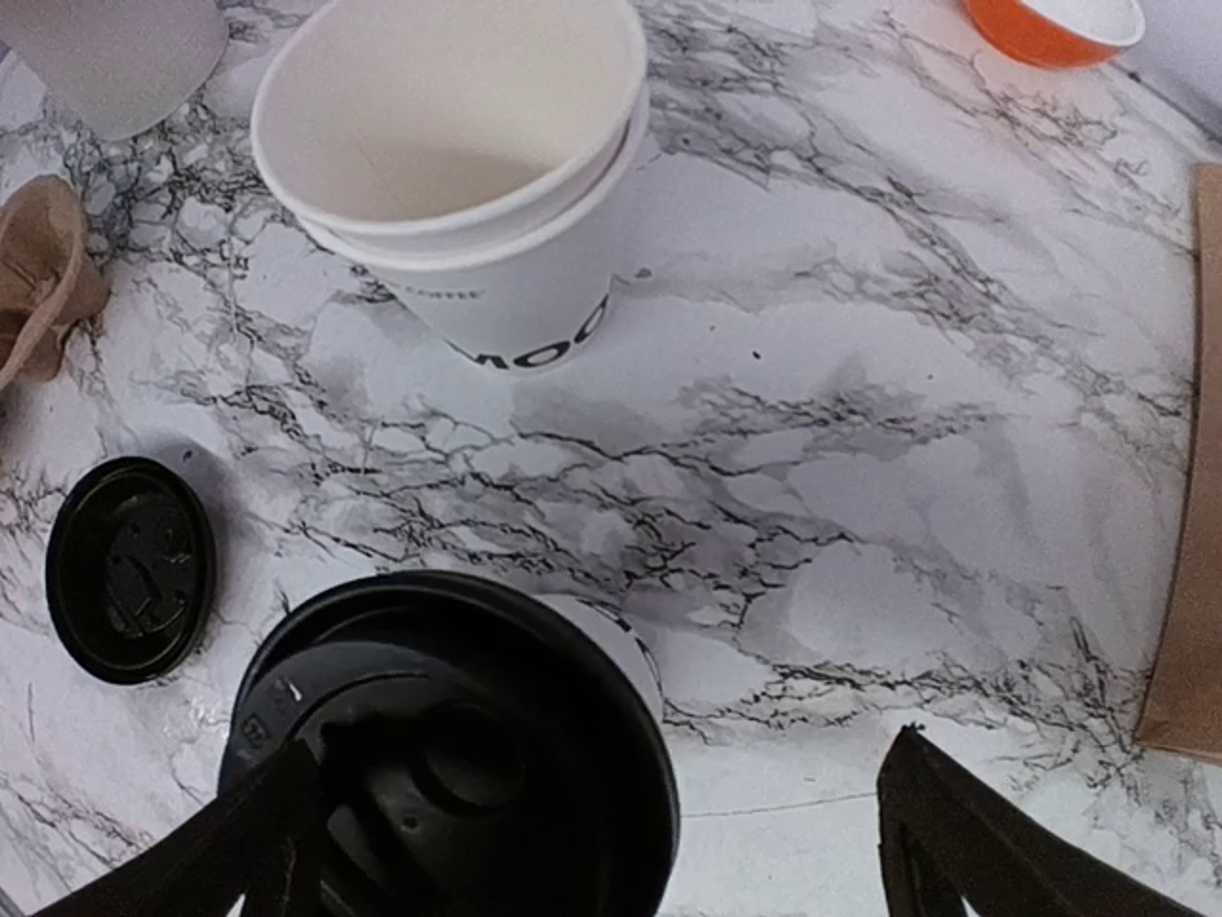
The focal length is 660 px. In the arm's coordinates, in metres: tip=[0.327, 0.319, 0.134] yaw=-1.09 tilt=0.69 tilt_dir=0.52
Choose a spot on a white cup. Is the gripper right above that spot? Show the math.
White cup: pixel (422, 125)
Going straight down, the gripper lands at: (603, 780)
Error right in the picture ≈ -0.048 m
Error up in the picture ≈ 0.157 m
Picture right, in the arm's axes = (cos(yaw), sin(yaw)) = (cos(-1.09), sin(-1.09)) = (0.462, -0.887)
Picture up, in the arm's axes = (-sin(yaw), cos(yaw)) = (0.887, 0.462)
Move = error right × picture right + error up × picture up = -0.048 × (0.462, -0.887) + 0.157 × (0.887, 0.462) = (0.117, 0.115) m
Goal = tip + move = (0.327, 0.319) + (0.117, 0.115) = (0.444, 0.434) m
Length of the move = √(0.117² + 0.115²) = 0.164 m
Lined up (within 0.02 m)? 0.164 ≥ 0.02, so no
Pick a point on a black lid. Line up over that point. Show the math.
Black lid: pixel (134, 553)
Going straight down, the gripper lands at: (603, 780)
Error right in the picture ≈ -0.198 m
Error up in the picture ≈ 0.045 m
Picture right, in the arm's axes = (cos(yaw), sin(yaw)) = (cos(-1.09), sin(-1.09)) = (0.462, -0.887)
Picture up, in the arm's axes = (-sin(yaw), cos(yaw)) = (0.887, 0.462)
Move = error right × picture right + error up × picture up = -0.198 × (0.462, -0.887) + 0.045 × (0.887, 0.462) = (-0.052, 0.196) m
Goal = tip + move = (0.327, 0.319) + (-0.052, 0.196) = (0.275, 0.515) m
Length of the move = √((-0.052)² + 0.196²) = 0.203 m
Already lined up (within 0.02 m)? 0.203 ≥ 0.02, so no
